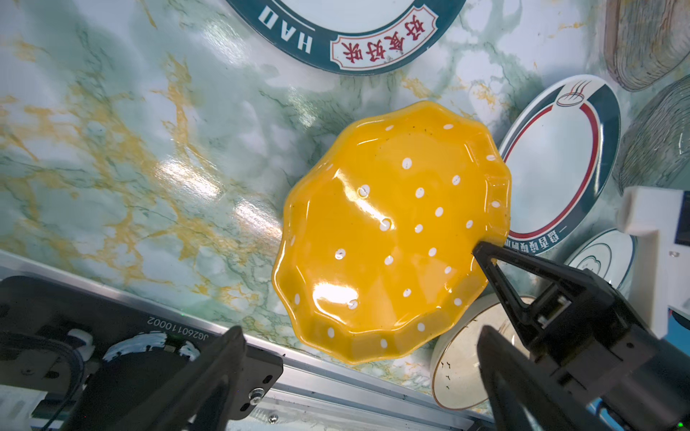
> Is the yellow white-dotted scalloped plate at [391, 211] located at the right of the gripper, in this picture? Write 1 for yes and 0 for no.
1
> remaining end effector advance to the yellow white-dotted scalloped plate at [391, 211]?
10.7 centimetres.
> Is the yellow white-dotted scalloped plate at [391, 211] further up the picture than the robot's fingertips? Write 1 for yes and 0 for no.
1.
